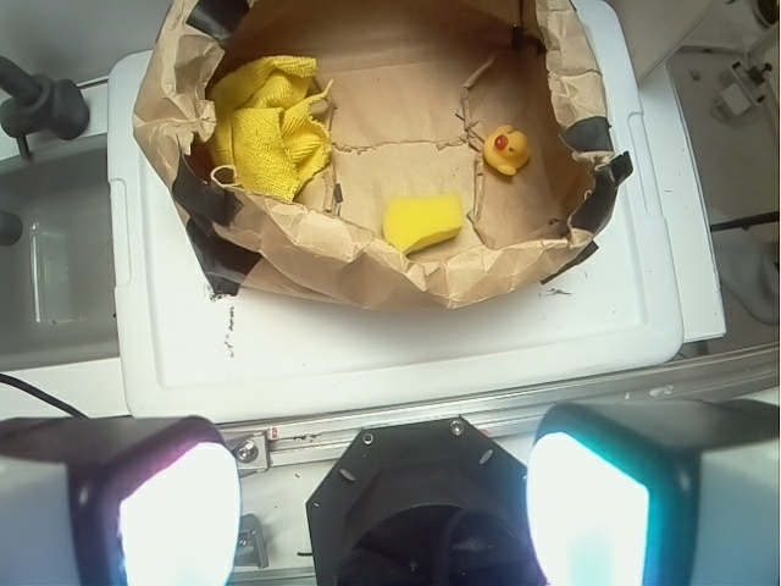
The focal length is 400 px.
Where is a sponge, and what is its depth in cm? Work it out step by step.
Position in the image: (424, 222)
Edge pixels: (383, 227), (464, 222)
Size in pixels = √((464 − 383)² + (227 − 222)²) = 81 px
Real size ≈ 5.4 cm
Depth = focal length × real size ÷ size in pixels = 400 × 5.4 ÷ 81 = 26.7 cm
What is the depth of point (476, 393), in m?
0.278
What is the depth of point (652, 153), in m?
0.291
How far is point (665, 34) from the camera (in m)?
0.261
